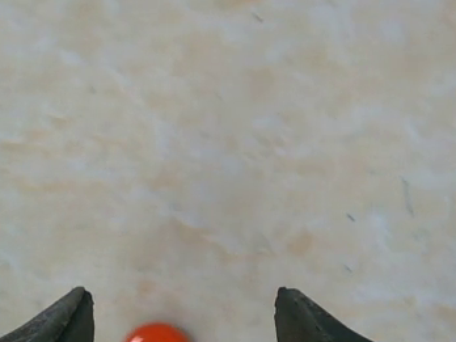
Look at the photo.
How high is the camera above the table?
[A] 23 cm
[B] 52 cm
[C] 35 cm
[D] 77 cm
C
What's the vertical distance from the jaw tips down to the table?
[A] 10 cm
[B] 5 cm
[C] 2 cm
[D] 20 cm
D
